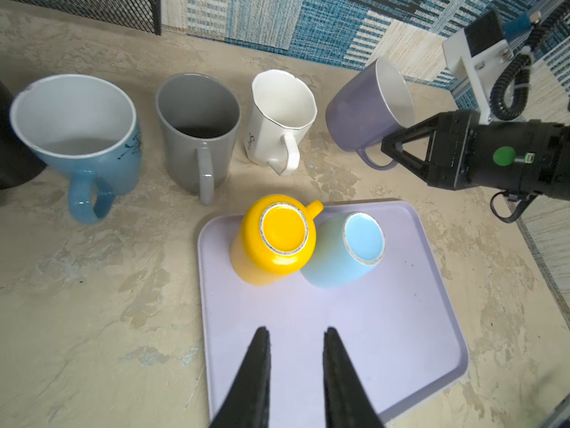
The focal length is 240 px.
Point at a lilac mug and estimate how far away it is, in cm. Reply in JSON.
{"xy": [371, 107], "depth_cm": 27.5}
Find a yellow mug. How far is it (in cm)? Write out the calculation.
Pixel: (272, 249)
Endpoints: (237, 232), (314, 249)
Size in the image = √((314 - 237)² + (249 - 232)²) = 79 px
True size ≈ 7.8 cm
Depth = focal length · true size / size in the image = 240 · 7.8 / 79 = 23.7 cm
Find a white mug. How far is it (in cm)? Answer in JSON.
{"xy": [284, 107], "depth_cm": 34.0}
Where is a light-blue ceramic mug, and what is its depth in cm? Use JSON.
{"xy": [74, 119], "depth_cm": 23.9}
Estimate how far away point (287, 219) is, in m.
0.249
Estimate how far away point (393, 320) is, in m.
0.365
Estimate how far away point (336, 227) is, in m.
0.275
